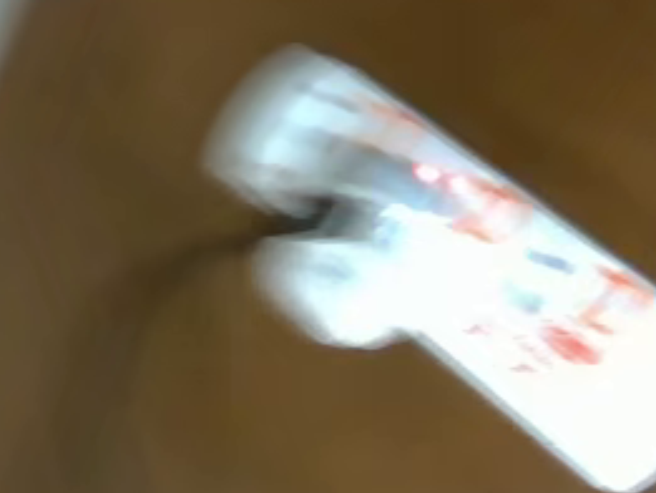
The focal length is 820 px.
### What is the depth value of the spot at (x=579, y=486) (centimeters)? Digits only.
30.3

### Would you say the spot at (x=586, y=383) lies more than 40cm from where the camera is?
no

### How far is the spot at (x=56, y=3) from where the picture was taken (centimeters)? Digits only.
41.8

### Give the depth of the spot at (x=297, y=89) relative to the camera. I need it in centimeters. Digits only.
35.2

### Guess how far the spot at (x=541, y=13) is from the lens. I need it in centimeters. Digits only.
30.8

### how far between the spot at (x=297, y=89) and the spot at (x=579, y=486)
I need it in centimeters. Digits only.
19.7

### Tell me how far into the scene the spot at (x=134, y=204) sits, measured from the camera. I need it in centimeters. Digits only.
39.8

